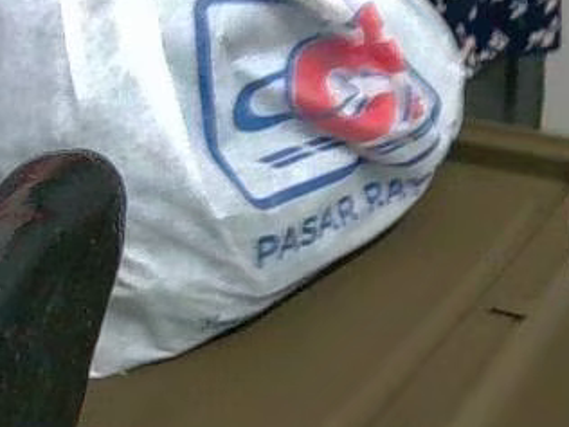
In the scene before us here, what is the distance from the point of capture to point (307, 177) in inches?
13.06

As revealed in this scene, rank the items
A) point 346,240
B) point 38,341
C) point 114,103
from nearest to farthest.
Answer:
1. point 38,341
2. point 114,103
3. point 346,240

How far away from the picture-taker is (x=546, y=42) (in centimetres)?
115.6

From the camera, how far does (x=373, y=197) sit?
372 millimetres

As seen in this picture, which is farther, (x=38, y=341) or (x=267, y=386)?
(x=267, y=386)

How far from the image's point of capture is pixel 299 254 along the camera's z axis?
13.35 inches

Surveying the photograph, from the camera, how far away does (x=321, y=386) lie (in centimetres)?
30.0

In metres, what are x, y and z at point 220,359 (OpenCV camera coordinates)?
(-0.028, 0.063, 0.322)

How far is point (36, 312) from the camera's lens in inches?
2.81

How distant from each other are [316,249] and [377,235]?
49mm

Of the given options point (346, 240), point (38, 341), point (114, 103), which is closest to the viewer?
point (38, 341)

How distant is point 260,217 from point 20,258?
24.2 centimetres

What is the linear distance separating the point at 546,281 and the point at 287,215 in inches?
4.70

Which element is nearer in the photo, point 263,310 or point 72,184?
point 72,184

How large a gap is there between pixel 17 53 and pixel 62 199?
0.23 m

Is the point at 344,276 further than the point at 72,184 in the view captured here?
Yes

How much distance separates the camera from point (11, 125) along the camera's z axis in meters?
0.29

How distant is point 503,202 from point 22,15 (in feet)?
0.91

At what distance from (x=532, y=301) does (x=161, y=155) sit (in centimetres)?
16.8

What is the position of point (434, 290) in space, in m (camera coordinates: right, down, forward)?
(0.071, 0.036, 0.348)

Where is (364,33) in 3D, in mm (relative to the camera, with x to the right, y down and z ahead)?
(37, -85, 335)

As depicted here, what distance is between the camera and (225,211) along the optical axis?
30.0cm

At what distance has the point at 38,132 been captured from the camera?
0.28 metres
